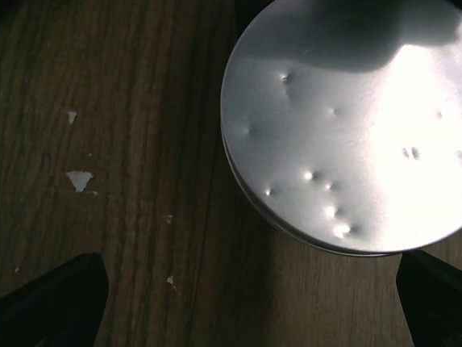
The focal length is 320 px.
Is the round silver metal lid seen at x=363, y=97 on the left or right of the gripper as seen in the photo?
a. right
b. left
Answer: a
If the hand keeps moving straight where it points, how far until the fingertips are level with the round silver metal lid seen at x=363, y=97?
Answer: 0.017 meters
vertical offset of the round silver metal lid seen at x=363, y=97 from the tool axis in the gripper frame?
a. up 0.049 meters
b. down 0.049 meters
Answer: a
